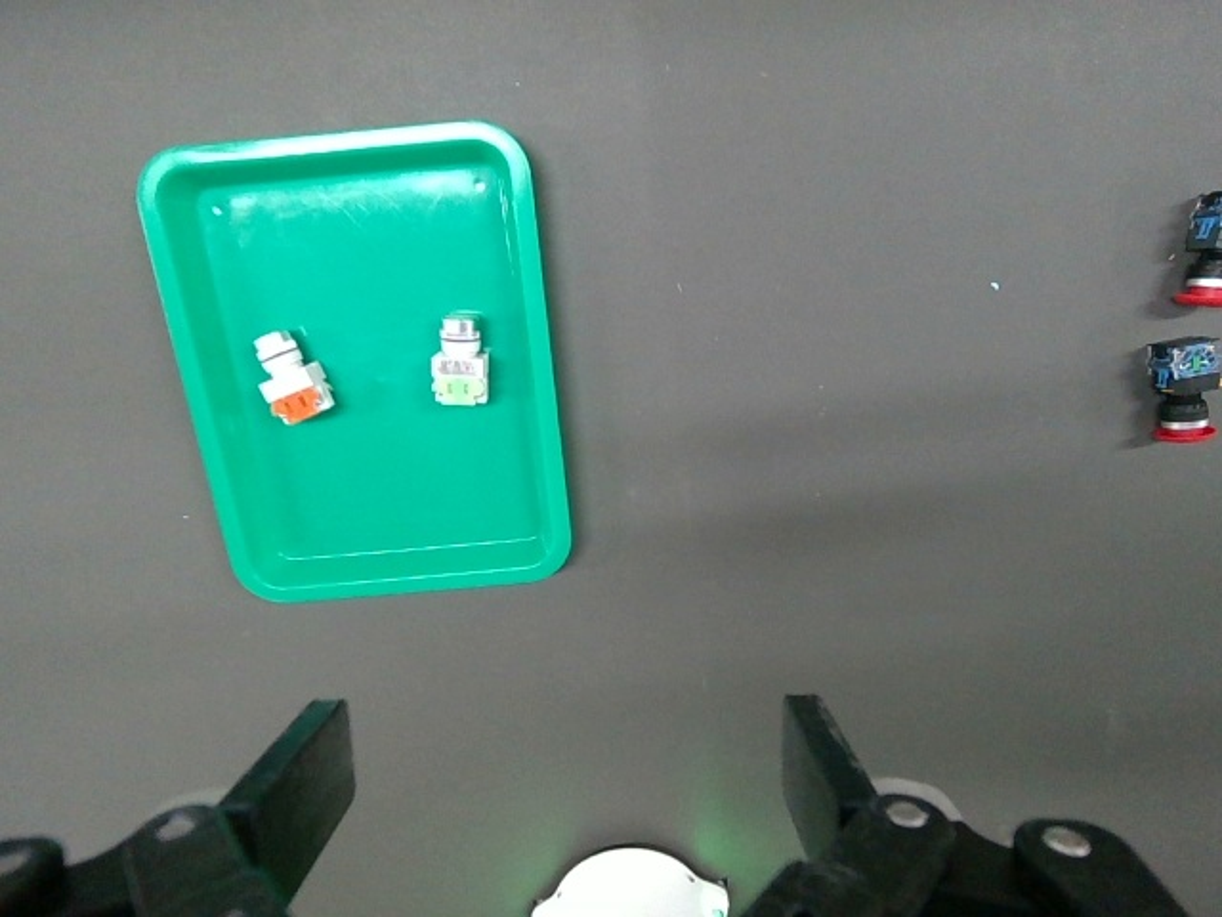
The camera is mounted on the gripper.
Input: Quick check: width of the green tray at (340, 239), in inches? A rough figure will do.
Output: about 11 in
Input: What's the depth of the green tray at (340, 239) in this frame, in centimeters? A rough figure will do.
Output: about 53 cm
